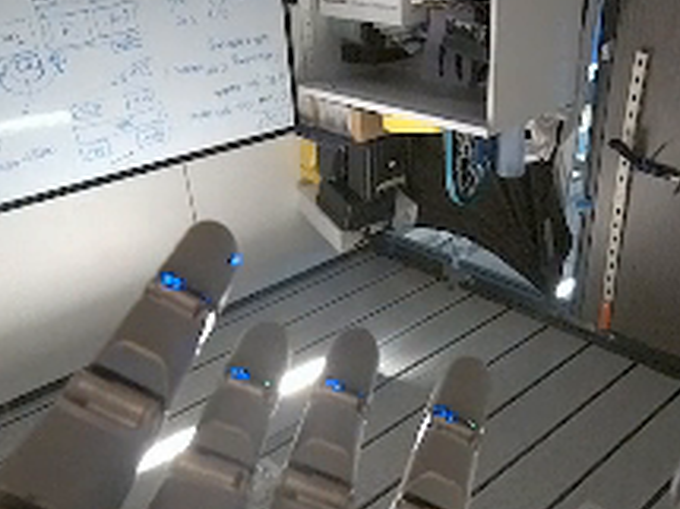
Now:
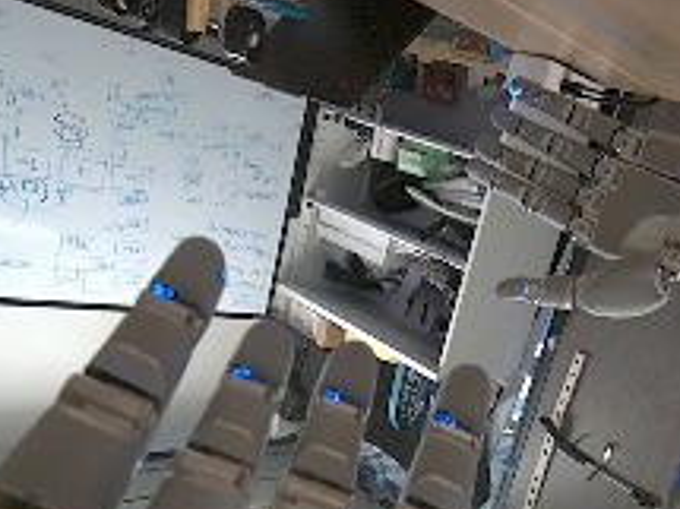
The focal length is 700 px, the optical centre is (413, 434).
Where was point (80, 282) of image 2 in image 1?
[107, 152]
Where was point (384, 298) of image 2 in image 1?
[412, 64]
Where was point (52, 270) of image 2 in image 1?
[76, 148]
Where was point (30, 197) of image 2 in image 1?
[28, 77]
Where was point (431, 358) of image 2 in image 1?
[478, 115]
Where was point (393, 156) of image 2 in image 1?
out of view
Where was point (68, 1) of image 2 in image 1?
out of view
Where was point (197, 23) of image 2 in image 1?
out of view
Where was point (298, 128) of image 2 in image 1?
out of view
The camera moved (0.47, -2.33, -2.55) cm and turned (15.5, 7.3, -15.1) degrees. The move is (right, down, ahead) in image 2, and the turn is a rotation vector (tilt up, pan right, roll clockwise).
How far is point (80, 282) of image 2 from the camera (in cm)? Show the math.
Same point in image 1: (107, 152)
Lens distortion: small, but non-square pixels can throw off triangulation
Depth by eye: about 218.7 cm
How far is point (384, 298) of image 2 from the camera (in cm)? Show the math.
Same point in image 1: (412, 64)
Lens distortion: small, but non-square pixels can throw off triangulation
Depth by eye: about 267.1 cm
